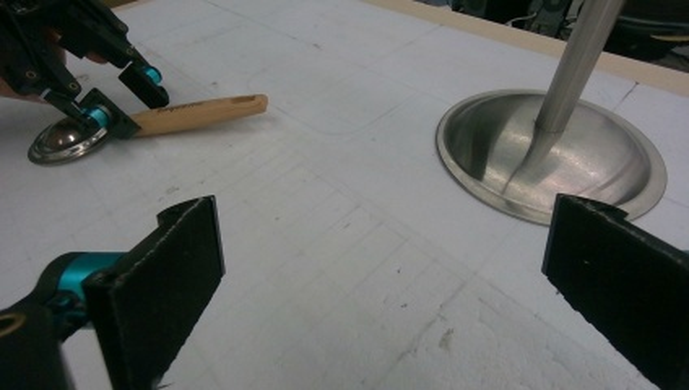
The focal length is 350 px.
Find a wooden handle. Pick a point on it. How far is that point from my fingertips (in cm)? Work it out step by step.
Where the fingertips would meet: pixel (372, 215), depth ≈ 11.2 cm
Wooden handle: pixel (186, 117), depth ≈ 27.8 cm
Forward = object depth − fingertip depth = 27.8 − 11.2 = 16.6 cm
Right of the fingertips ≈ -13.4 cm
Down from the fingertips ≈ -6.7 cm
Distance = √(forward² + right² + down²) = √(16.6² + (-13.4)² + (-6.7)²) = 22.4 cm
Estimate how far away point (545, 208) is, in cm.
21.1
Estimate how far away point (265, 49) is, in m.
0.391
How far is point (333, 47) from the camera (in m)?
0.383
